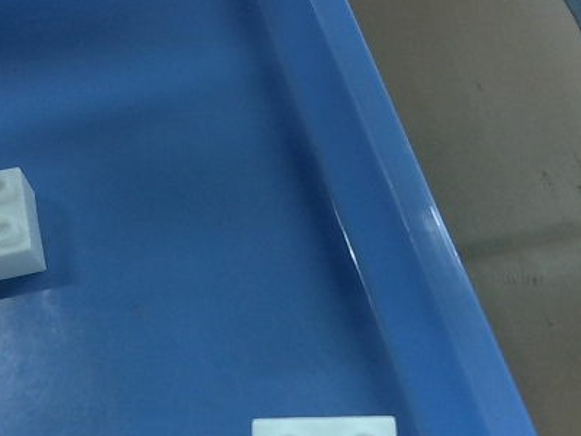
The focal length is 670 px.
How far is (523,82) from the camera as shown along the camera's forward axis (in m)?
0.287

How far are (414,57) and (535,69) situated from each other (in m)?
0.052

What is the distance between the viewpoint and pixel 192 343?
0.224m

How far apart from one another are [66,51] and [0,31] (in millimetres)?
29

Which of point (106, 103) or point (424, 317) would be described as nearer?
point (424, 317)

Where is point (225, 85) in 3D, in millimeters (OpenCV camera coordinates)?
(-26, -53, 272)

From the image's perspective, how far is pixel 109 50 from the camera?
27.5cm

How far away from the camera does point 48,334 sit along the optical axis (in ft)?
0.727

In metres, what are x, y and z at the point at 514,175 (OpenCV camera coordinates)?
(0.088, -0.017, 0.266)

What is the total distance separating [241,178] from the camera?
0.254 m

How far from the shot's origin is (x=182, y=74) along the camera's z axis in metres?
0.273

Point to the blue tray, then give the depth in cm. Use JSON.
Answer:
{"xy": [387, 147], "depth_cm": 23.3}

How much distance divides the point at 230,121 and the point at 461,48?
0.107m

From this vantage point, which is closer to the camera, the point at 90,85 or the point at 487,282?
the point at 487,282

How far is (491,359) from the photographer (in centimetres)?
20.3

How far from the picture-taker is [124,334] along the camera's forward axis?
8.80 inches

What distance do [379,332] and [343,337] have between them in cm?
1.3

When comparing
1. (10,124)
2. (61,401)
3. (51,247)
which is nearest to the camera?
(61,401)
